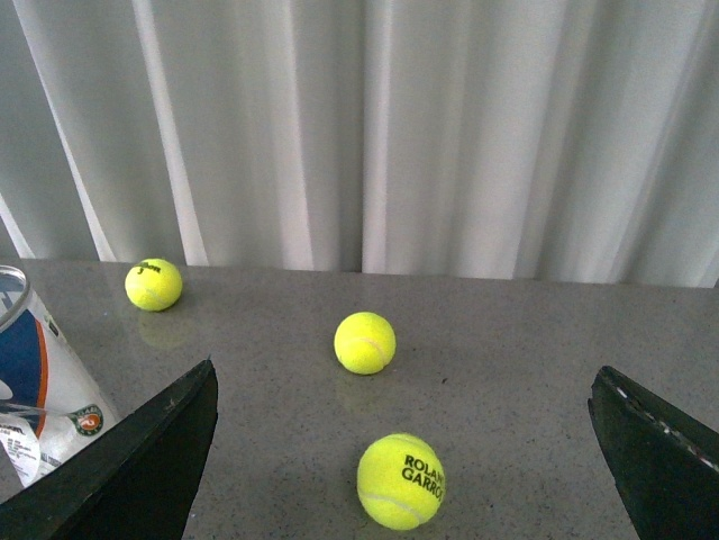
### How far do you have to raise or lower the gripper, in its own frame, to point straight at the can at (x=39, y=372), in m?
down by 0.100

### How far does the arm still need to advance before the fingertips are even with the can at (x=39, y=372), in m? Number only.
0.109

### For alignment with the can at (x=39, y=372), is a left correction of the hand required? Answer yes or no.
yes

